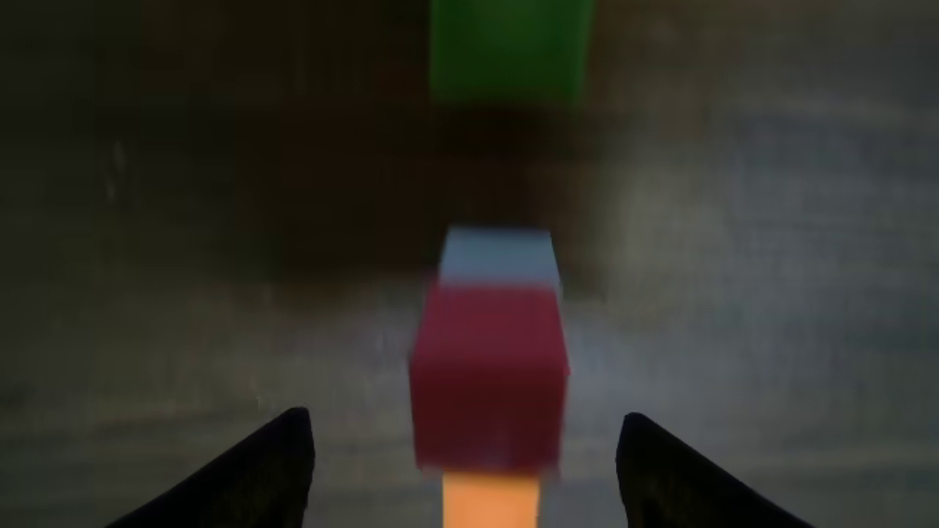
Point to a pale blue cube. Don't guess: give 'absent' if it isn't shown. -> (499, 260)
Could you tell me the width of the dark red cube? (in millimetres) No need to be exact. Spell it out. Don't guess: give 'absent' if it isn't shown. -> twenty-four millimetres
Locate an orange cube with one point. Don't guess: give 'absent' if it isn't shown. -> (492, 503)
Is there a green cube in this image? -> yep
